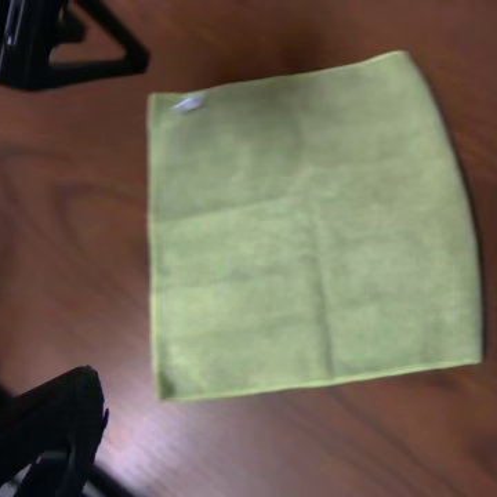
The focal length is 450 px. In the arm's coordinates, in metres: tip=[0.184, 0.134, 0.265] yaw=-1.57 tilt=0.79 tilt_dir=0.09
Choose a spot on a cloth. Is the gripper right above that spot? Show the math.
Cloth: at (315, 274)
Spot straight below the gripper: (347, 414)
Gap right in the picture: about -0.026 m
Gap up in the picture: about 0.115 m
Picture right, in the arm's axes = (cos(yaw), sin(yaw)) = (cos(-1.57), sin(-1.57)) = (0.001, -1.000)
Picture up, in the arm's axes = (-sin(yaw), cos(yaw)) = (1.000, 0.001)
Move = gap right * picture right + gap up * picture up = -0.026 * (0.001, -1.000) + 0.115 * (1.000, 0.001) = (0.115, 0.026) m
New position = tip + move = (0.184, 0.134) + (0.115, 0.026) = (0.299, 0.160) m
Length of the move = sqrt(0.115^2 + 0.026^2) = 0.118 m
Lined up (within 0.02 m)? 0.118 >= 0.02, so no
